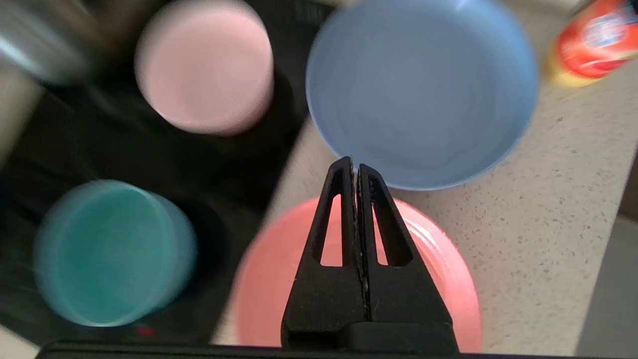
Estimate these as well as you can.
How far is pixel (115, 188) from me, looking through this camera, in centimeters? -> 27.1 cm
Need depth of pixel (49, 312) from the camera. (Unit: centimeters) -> 31.0 cm
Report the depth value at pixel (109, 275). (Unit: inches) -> 11.8 in
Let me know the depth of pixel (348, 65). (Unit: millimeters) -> 331 mm
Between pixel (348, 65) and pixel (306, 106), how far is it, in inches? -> 2.4 in
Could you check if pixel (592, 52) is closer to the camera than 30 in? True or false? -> true
